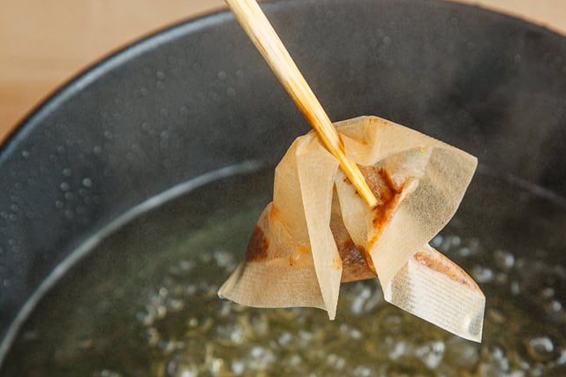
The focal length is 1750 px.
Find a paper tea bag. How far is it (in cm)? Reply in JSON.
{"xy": [359, 231], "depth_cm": 40.3}
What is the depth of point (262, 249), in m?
0.42
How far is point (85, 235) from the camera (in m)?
0.53
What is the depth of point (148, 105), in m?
0.51
